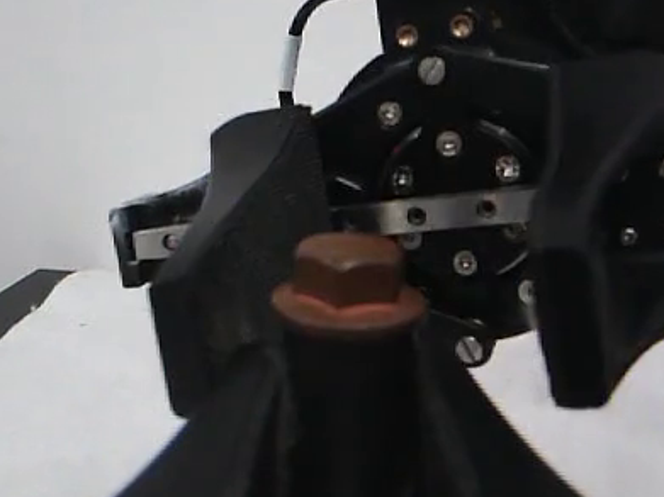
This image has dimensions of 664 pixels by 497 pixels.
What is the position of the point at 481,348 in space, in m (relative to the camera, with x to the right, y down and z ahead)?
(0.032, 0.021, 0.181)

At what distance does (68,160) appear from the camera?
0.76 metres

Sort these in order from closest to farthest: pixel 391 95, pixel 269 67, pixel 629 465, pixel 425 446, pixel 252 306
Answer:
pixel 425 446, pixel 252 306, pixel 391 95, pixel 629 465, pixel 269 67

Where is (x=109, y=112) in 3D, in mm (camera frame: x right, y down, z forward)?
(-196, -120, 731)

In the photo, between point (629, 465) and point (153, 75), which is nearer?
point (629, 465)

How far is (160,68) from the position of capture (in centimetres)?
70.6

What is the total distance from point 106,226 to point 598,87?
690 mm

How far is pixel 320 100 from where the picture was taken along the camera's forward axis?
0.69 meters

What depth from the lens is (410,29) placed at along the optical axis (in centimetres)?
18.5

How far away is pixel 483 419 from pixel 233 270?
0.154 ft

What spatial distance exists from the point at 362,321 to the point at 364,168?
0.277 feet

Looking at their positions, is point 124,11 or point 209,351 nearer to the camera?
point 209,351

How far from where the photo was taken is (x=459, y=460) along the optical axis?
87mm

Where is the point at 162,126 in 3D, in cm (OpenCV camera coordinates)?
(-14.9, -10.7, 72.8)

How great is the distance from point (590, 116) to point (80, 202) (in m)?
0.70

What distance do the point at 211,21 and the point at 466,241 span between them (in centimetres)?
55.2

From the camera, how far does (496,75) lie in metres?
0.17

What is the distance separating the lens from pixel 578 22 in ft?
0.59

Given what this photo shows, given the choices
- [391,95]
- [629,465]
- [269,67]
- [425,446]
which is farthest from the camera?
[269,67]

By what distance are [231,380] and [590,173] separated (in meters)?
0.05

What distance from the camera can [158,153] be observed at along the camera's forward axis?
739mm

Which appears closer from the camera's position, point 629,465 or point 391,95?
point 391,95

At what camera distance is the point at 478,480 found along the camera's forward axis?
0.08m
